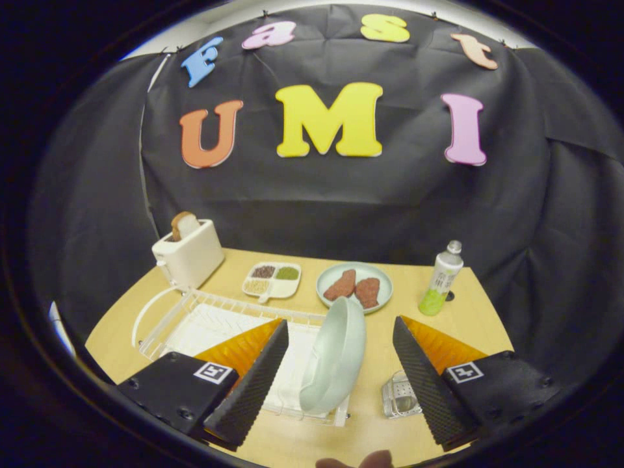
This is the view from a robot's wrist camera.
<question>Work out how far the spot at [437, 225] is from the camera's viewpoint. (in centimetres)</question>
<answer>65.5 centimeters</answer>
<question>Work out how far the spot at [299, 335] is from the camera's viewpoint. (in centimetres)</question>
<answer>38.7 centimeters</answer>
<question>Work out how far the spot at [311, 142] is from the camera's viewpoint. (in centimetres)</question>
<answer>63.2 centimeters</answer>
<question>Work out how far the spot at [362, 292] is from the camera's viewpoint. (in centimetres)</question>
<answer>50.8 centimeters</answer>
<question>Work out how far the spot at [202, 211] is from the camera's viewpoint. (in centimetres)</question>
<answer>81.3 centimeters</answer>
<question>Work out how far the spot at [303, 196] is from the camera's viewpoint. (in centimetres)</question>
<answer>72.0 centimeters</answer>
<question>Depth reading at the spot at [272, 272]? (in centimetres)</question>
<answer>61.9 centimeters</answer>
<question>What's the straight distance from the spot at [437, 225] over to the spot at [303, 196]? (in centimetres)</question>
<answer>49.4 centimeters</answer>
